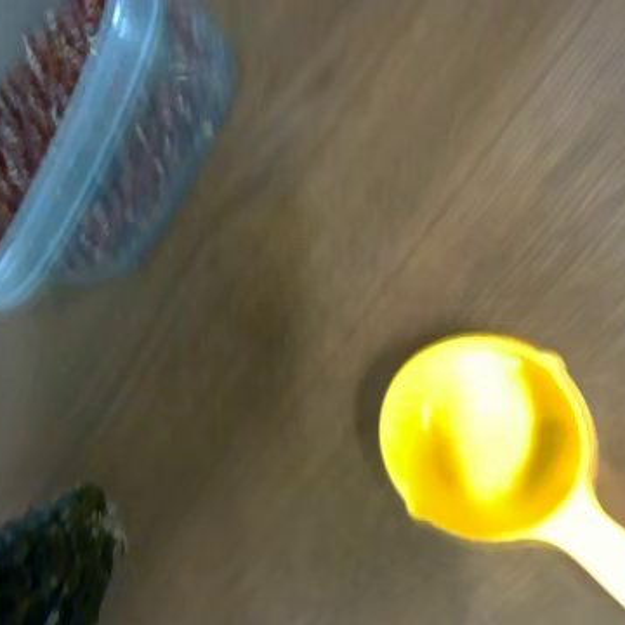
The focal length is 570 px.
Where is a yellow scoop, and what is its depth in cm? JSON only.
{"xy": [485, 419], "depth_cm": 20.2}
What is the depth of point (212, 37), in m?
0.233
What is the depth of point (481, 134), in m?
0.207
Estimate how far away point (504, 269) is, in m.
0.204
